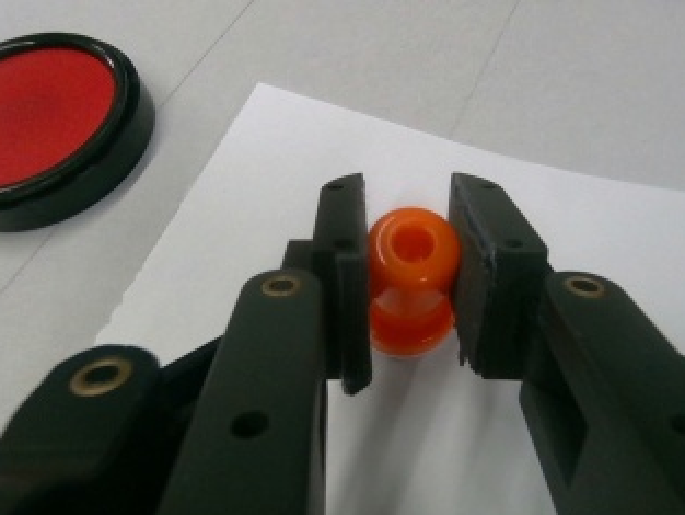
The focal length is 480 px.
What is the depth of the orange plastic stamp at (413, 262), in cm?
10.7
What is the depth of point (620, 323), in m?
0.068
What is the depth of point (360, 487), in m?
0.100
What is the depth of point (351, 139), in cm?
14.3
